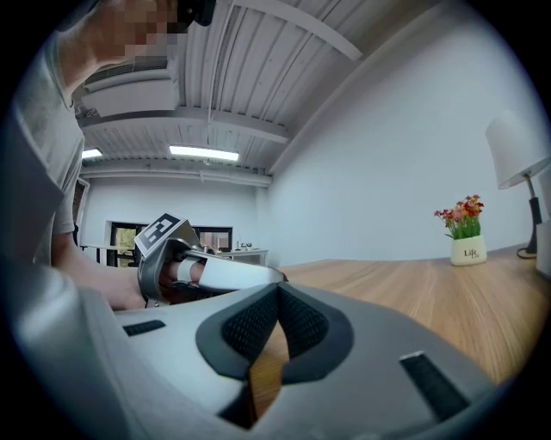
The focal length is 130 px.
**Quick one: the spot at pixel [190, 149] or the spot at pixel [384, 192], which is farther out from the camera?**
The spot at pixel [190, 149] is further away.

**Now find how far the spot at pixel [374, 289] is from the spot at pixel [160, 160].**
Close to 4375 mm.

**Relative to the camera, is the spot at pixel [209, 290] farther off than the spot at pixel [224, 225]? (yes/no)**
no

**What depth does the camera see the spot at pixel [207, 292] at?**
94 mm from the camera.

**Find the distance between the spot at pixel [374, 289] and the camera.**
241 mm or so.

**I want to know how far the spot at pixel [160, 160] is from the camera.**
Somewhere near 2575 mm.

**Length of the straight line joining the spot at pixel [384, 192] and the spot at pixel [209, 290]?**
Estimated: 1242 mm.

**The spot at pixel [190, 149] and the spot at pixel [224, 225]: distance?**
Looks like 2023 mm.

